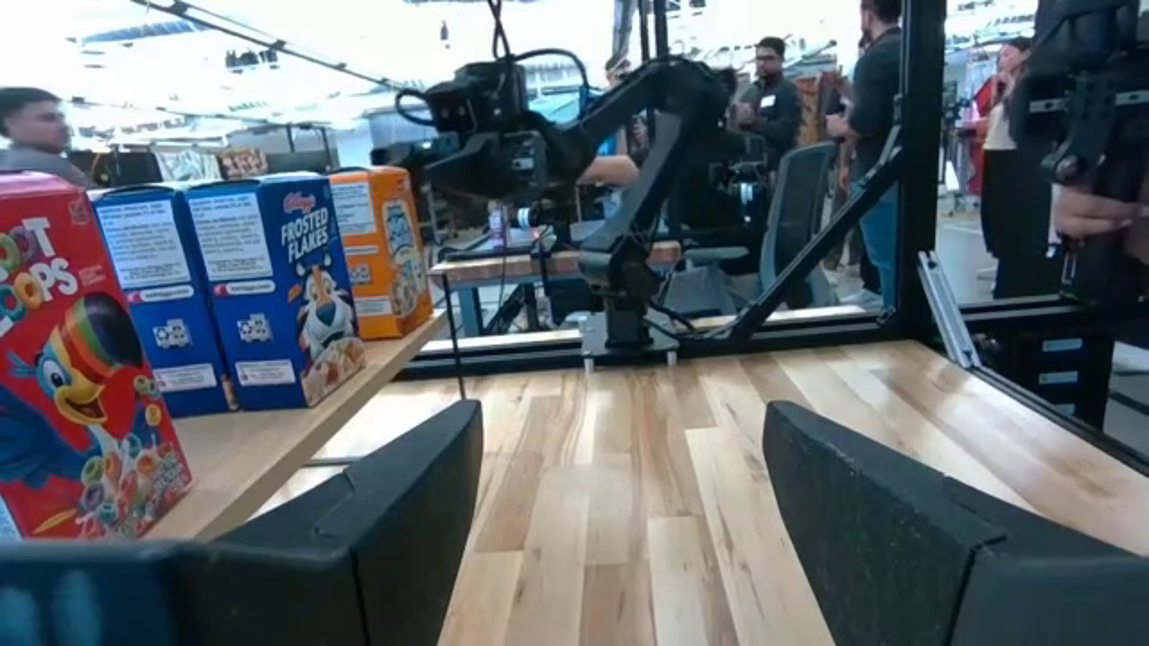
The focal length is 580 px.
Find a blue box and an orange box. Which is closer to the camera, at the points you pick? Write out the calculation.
Blue box: pixel (270, 243), depth ≈ 29.2 cm
Orange box: pixel (377, 218), depth ≈ 39.1 cm
Comparison: 29.2 < 39.1
Answer: blue box
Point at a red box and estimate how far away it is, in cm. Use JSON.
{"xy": [94, 463], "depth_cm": 19.2}
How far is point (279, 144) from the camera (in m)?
4.05
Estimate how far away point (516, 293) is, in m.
2.08
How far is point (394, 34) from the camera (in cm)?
393.3
